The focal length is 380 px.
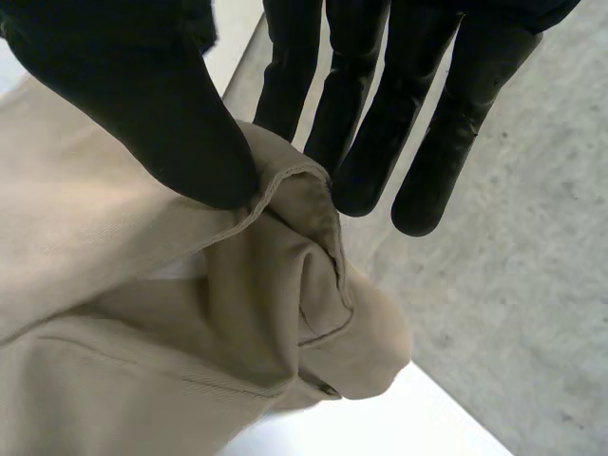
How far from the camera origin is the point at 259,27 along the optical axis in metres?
0.94

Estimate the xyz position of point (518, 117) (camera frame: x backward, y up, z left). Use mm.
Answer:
(-621, 180, -364)

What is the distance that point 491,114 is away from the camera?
2.114 feet

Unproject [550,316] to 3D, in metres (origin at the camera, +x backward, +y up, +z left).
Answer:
(-0.588, -0.146, -0.396)

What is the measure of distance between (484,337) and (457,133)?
62.1 centimetres

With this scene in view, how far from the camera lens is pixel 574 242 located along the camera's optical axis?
57.4cm

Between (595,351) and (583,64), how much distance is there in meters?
0.44

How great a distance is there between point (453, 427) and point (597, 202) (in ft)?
1.35

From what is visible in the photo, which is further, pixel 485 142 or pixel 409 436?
pixel 485 142

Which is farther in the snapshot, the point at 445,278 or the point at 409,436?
the point at 445,278

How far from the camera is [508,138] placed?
62.8cm

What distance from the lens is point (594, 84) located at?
1.860 ft

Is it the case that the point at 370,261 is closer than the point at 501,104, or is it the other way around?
the point at 501,104

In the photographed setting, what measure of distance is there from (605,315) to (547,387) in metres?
0.14

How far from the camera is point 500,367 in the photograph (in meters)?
0.62

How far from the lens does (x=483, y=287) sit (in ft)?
2.11

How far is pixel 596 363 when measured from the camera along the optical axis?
0.56 metres

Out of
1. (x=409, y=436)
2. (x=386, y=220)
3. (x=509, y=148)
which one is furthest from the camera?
(x=386, y=220)

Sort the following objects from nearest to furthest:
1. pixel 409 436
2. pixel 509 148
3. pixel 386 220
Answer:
pixel 409 436, pixel 509 148, pixel 386 220

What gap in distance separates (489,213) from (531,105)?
0.19 metres

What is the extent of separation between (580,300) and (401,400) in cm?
31.5

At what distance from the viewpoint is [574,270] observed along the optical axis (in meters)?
0.57

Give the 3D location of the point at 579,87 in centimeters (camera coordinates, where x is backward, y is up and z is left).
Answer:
(-57.7, 21.3, -43.5)
